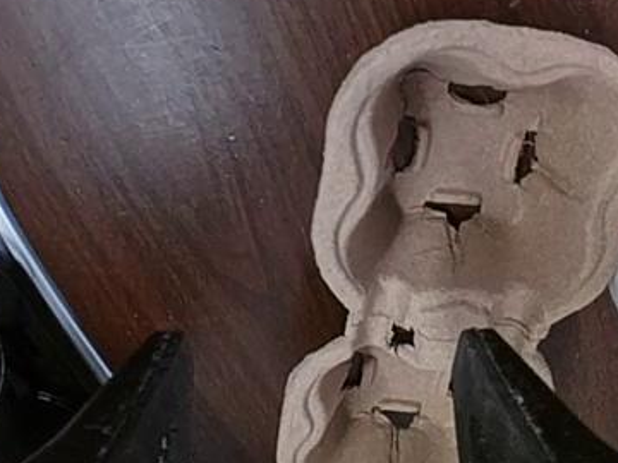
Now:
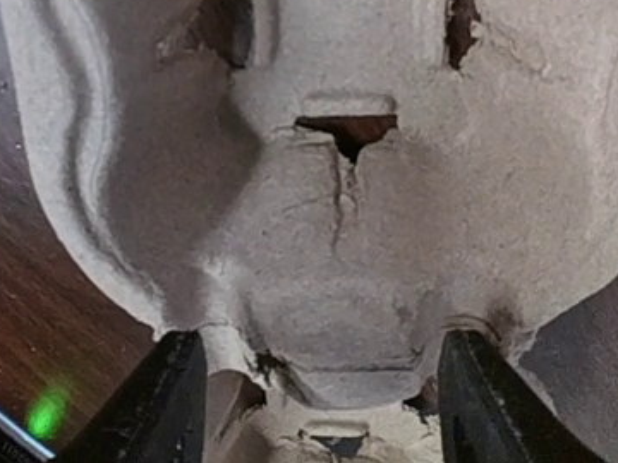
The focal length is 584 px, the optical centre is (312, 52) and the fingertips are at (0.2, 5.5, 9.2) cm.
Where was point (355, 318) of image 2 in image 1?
[464, 310]
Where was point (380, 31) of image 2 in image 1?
[481, 159]
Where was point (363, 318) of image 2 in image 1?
[467, 310]
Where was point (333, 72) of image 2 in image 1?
[451, 179]
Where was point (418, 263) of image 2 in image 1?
[494, 285]
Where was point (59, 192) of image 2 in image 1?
[331, 235]
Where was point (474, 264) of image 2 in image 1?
[520, 288]
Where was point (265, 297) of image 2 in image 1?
[418, 297]
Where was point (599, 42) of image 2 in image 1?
[598, 184]
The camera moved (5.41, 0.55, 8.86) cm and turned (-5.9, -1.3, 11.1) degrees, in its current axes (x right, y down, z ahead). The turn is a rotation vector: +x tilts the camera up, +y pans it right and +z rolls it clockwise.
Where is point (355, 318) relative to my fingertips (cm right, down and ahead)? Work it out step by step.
Same point in image 1: (464, 310)
Lens distortion: too large to triangulate
Estimated depth ≈ 9.0 cm
Right of the camera ≈ 0.7 cm
Down from the camera ≈ 4.4 cm
Offset = (right, down, depth) - fingertips = (0.7, 4.4, 9.0) - (0.2, 5.5, 9.2) = (0.5, -1.1, -0.2) cm
Between the fingers? yes
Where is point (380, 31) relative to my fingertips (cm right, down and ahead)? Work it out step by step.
Same point in image 1: (481, 159)
Lens distortion: small
Without the rotation = (481, 159) rotated by (5.9, 1.3, -11.1) degrees = (505, 63)
Parallax in x = 505 - 380 = 125 px
Pixels from centre = 505 - 312 = 193 px
Depth = (focal length * move right - pixels from centre * move ahead) / parallax = (584 * 5.41 - 193 * 8.86) / 125 = (3159.44 - 1709.98) / 125 = 1449.46 / 125 = 11.6 cm
Right of the camera = (x - centre x) * depth / focal length = (380 - 312) * 11.6 / 584 = 1.4 cm
Down from the camera = (y - centre y) * depth / focal length = (31 - 52) * 11.6 / 584 = -0.4 cm
Offset = (right, down, depth) - fingertips = (1.4, -0.4, 11.6) - (0.2, 5.5, 9.2) = (1.2, -5.9, 2.4) cm
Between the fingers? no
